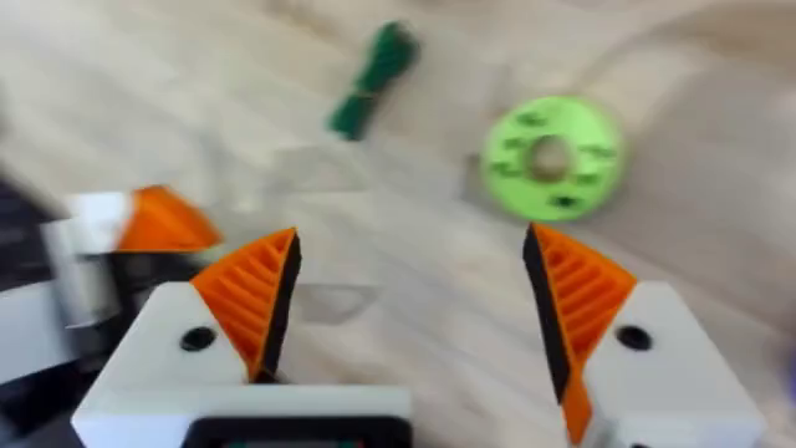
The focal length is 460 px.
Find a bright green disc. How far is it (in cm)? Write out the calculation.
Pixel: (560, 118)
Opposite edges: (553, 97), (553, 220)
Size in pixels = 220 - 97 = 123 px
True size ~ 8.6 cm
Distance = focal length * true size / size in pixels = 460 * 8.6 / 123 = 32.2 cm
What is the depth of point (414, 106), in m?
0.38
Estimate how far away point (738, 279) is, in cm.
30.9
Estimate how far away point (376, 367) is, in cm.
46.5
